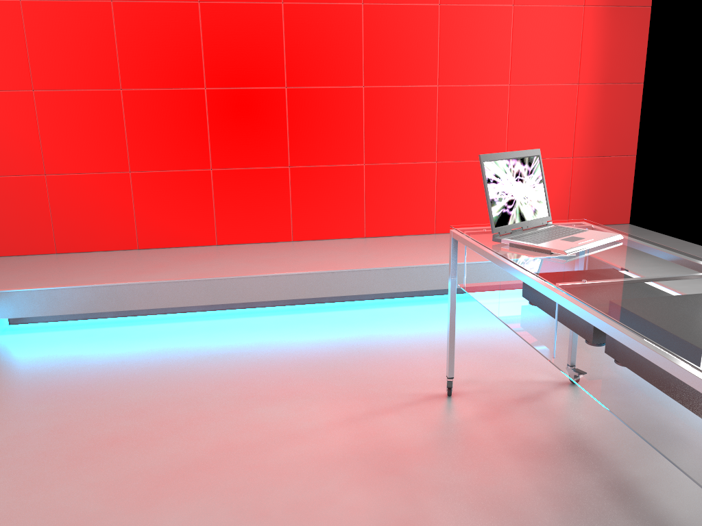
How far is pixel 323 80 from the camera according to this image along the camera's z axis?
153 inches

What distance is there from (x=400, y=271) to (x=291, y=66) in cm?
149

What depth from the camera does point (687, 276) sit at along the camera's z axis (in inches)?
62.6

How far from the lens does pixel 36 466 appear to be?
6.57ft

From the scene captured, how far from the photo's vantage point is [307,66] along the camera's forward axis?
3.84m

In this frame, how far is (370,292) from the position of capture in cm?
344

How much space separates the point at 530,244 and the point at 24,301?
257 cm

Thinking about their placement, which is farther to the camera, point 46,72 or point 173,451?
point 46,72

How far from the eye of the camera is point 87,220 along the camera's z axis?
151 inches

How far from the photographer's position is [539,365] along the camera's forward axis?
2709 mm

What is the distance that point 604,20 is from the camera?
13.4ft

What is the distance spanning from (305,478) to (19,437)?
1079mm

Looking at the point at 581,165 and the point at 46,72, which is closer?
the point at 46,72

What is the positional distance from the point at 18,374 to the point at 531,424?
86.2 inches

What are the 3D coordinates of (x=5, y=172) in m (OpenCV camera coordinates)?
(-2.10, -0.55, 3.69)

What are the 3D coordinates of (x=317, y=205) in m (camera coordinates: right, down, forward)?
(-0.22, -0.39, 4.07)

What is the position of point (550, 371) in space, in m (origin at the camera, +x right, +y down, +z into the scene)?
(0.87, 0.47, 2.65)

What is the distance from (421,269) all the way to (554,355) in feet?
6.09

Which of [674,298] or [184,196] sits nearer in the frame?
[674,298]

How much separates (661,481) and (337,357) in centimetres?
142

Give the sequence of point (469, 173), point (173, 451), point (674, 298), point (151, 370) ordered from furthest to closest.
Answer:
point (469, 173) > point (151, 370) > point (173, 451) > point (674, 298)

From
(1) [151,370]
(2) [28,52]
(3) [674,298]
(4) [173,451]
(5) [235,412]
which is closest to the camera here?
(3) [674,298]

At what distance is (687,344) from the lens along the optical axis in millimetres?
1146
